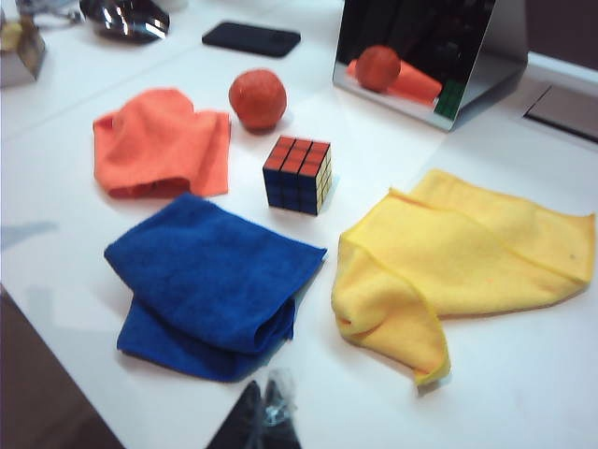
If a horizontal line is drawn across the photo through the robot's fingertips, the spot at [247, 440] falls below it.
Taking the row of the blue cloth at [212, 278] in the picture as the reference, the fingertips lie below it.
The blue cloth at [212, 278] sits 291 mm from the gripper's fingertips.
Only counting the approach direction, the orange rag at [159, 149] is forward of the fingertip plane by 395 mm.
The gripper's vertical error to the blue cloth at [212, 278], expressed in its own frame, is 157 mm down.
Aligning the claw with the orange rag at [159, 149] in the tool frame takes 166 mm left and 101 mm down.
